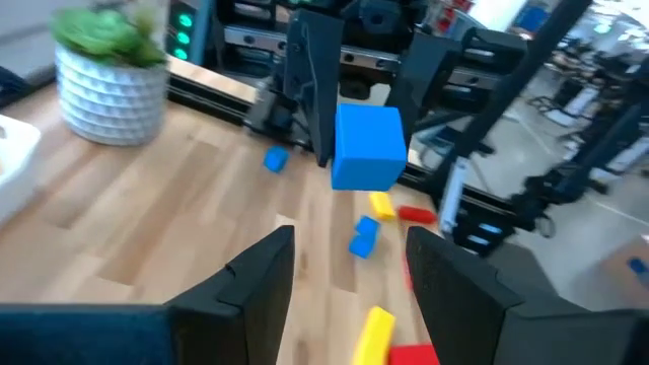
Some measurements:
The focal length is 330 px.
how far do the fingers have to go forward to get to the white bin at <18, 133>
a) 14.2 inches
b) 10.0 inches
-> b) 10.0 inches
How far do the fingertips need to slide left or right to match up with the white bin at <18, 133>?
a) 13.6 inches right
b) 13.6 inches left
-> b) 13.6 inches left
